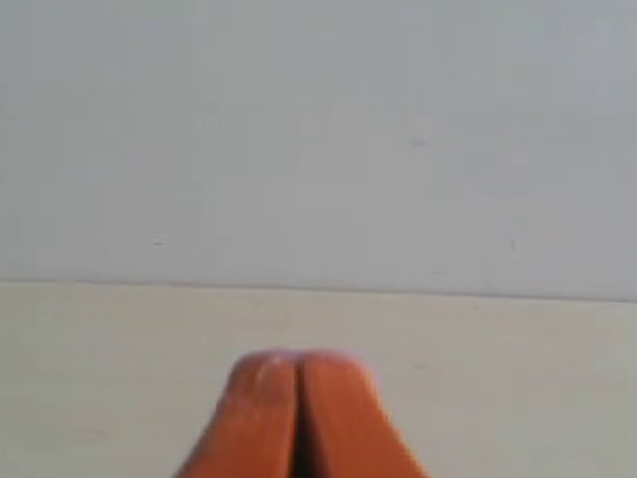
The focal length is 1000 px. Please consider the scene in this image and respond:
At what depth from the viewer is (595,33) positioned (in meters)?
0.62

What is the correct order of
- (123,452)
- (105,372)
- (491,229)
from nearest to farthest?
(123,452)
(105,372)
(491,229)

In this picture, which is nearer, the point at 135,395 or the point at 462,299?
the point at 135,395

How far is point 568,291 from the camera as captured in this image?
2.401 feet

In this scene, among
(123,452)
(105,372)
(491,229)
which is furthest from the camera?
(491,229)

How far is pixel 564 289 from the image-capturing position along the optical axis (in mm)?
730

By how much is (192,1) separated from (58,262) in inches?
8.37

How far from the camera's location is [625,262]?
0.72m

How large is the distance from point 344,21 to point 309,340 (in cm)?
21.1

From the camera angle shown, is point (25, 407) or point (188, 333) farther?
point (188, 333)

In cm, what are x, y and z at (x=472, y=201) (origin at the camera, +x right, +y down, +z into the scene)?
(10.4, -2.6, 68.1)

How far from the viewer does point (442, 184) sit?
0.67m

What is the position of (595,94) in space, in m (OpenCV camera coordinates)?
(0.176, -0.092, 0.642)

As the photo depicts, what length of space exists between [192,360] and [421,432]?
0.488ft

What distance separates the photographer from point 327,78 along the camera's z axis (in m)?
0.62

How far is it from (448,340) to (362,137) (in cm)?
15.0

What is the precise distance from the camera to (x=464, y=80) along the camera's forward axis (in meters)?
0.63

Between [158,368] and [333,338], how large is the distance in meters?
0.12

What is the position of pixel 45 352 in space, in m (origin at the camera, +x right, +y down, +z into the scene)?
(-0.171, 0.071, 0.633)

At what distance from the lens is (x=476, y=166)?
2.182ft

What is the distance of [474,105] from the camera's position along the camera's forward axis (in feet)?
2.10

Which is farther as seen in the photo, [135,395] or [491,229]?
[491,229]

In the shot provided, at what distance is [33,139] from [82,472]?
0.686 feet
